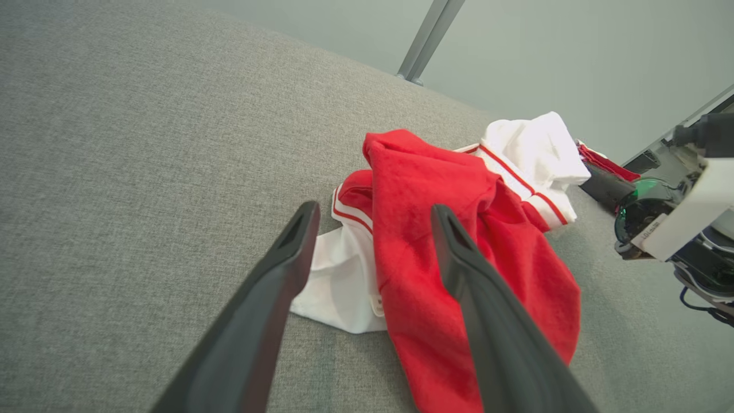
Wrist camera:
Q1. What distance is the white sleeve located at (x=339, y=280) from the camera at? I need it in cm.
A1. ~17.9 cm.

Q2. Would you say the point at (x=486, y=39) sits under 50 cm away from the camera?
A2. No.

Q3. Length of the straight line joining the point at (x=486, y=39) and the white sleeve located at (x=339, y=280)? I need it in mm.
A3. ~731 mm.

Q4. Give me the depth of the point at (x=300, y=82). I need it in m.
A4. ~0.291 m.

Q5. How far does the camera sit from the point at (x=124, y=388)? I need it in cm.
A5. ~12.2 cm.

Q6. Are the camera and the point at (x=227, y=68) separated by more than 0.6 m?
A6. No.

